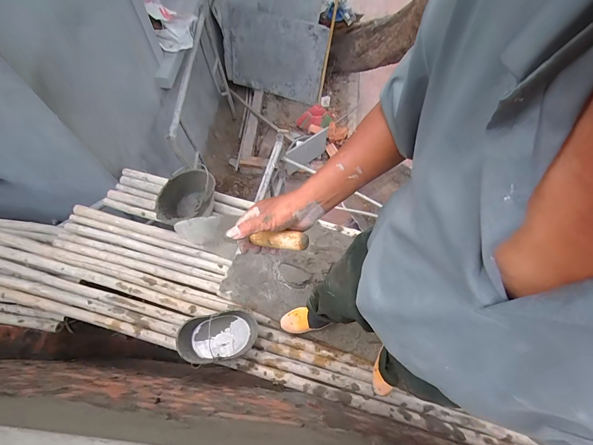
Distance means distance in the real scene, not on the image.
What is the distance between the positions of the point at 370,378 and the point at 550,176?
136.5 centimetres

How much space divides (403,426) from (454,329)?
123.5 cm

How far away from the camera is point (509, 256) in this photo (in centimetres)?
21.1

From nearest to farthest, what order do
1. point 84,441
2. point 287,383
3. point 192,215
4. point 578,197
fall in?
point 578,197
point 84,441
point 287,383
point 192,215

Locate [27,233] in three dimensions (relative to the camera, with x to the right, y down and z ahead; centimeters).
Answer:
(-142.5, 5.8, 162.5)

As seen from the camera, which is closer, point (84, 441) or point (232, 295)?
point (84, 441)

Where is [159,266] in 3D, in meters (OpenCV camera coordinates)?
(-0.668, 0.216, 1.494)

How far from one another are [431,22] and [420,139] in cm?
10.1

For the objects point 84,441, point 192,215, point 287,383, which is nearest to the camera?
point 84,441

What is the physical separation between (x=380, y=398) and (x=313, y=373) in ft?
0.983

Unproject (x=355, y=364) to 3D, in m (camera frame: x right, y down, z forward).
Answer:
(0.257, 0.623, 1.348)

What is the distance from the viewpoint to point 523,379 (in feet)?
0.758

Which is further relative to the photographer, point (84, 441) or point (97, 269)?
point (97, 269)

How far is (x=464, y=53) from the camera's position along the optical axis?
22.0 cm

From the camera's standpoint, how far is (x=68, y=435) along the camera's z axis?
0.388 m

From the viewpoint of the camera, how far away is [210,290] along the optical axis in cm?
144.1

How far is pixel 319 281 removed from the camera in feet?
4.702

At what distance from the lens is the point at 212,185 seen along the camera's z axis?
1.508 metres

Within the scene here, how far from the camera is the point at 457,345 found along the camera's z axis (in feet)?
0.925

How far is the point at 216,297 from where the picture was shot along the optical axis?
4.654ft

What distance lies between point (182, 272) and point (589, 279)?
59.53 inches

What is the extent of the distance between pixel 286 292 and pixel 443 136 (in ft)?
4.070
